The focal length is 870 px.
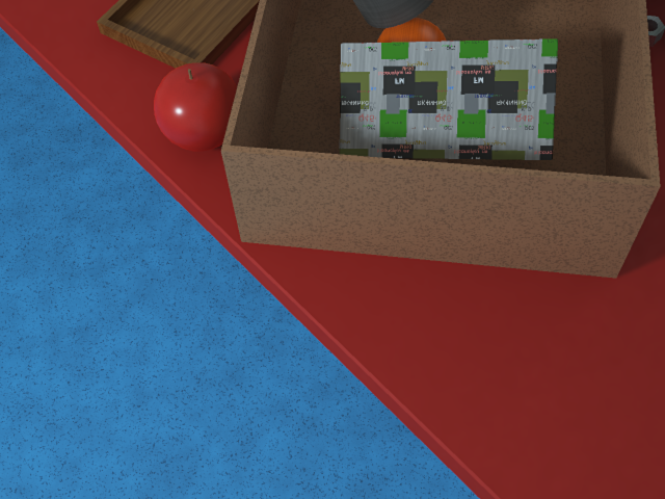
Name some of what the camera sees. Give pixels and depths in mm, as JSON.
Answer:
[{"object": "box", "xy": [449, 99], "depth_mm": 692}]

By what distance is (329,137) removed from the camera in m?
0.77

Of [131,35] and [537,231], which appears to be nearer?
[537,231]

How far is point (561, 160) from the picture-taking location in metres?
0.75

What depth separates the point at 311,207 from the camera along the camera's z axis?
66.1 centimetres

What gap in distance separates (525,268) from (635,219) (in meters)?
0.10

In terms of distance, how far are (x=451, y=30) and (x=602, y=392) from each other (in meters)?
0.38

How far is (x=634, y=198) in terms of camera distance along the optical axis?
600 mm

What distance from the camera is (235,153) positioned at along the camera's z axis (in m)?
0.62

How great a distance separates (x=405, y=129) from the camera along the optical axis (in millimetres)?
703

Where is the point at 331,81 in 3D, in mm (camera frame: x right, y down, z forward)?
(-1, -156, 805)

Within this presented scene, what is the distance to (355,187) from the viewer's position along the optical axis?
63.2 centimetres

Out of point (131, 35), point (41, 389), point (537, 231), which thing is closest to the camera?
point (537, 231)

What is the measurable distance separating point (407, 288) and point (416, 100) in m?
0.15

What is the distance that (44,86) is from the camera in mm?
1989

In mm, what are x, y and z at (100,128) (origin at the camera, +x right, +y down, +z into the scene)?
(-519, -271, 1915)

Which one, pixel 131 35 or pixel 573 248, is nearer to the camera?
pixel 573 248

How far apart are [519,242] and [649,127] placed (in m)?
0.12
